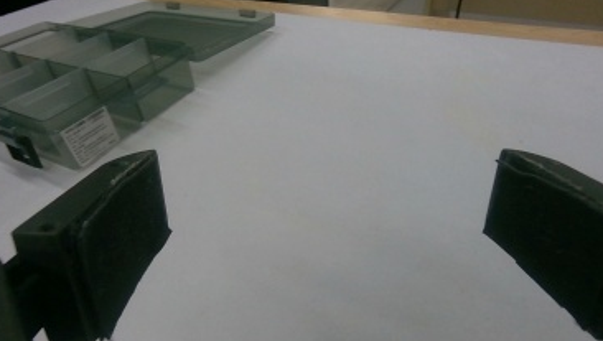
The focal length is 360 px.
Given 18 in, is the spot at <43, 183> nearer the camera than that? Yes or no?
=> yes
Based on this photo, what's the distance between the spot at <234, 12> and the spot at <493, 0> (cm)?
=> approx 123.5 cm
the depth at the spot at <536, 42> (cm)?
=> 34.5 cm.
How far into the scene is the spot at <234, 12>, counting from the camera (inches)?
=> Its depth is about 18.5 in.
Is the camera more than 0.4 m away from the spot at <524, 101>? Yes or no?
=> no
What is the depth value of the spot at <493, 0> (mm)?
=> Approximately 1318 mm.
